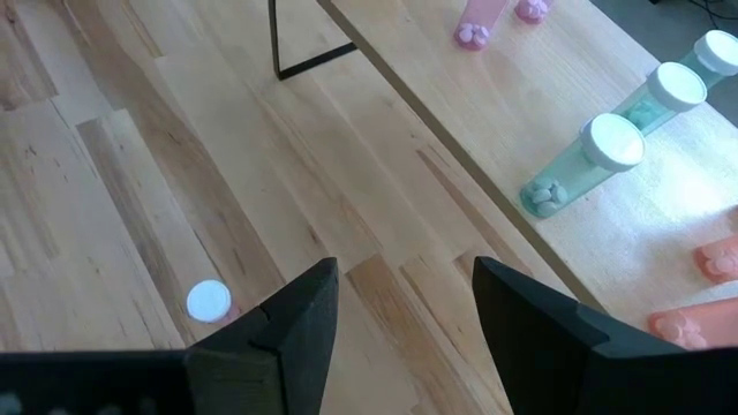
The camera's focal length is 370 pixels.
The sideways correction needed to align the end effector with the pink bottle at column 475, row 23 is 0.058 meters to the right.
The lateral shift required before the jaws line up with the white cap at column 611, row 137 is 0.088 meters to the right.
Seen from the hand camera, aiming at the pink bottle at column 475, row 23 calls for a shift up.
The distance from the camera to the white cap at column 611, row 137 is 0.156 meters.
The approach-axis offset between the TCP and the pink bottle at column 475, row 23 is 0.195 meters.
